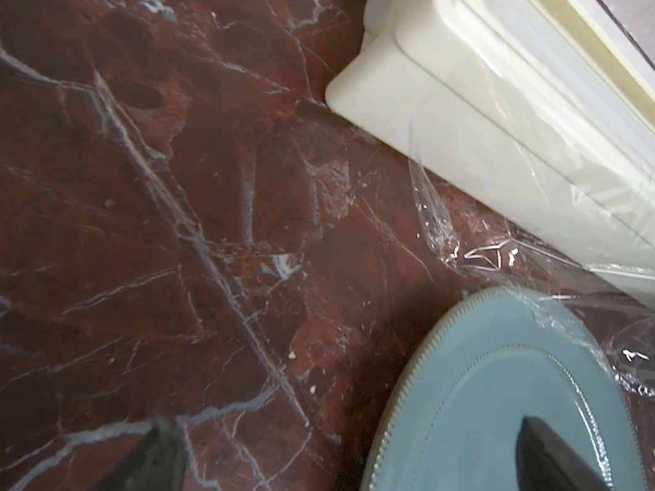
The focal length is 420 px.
Query: Sideways adjustment for the grey-blue plate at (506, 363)?
Result: To line the gripper up with the grey-blue plate, it needs to move 3.2 inches to the right.
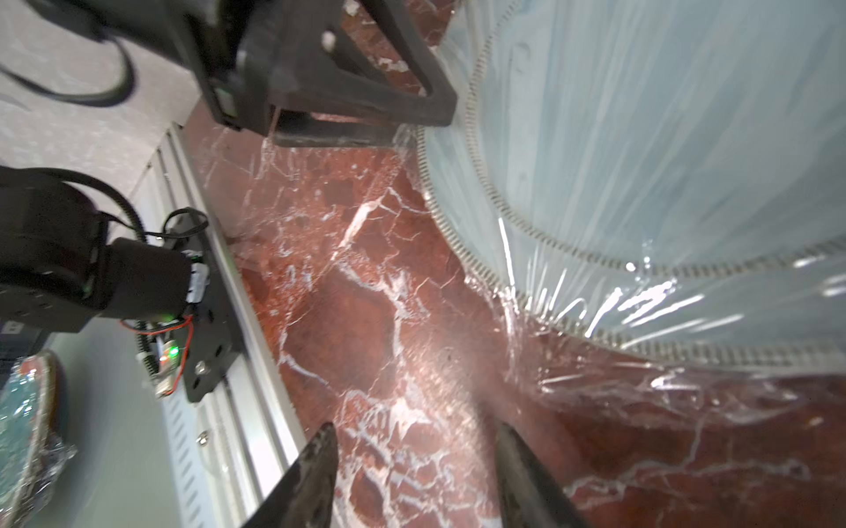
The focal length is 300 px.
Query: Sideways adjustment for the plastic wrap at (632, 178)?
Result: To line the gripper up with the plastic wrap at (632, 178), it needs to move 3.5 inches to the right.
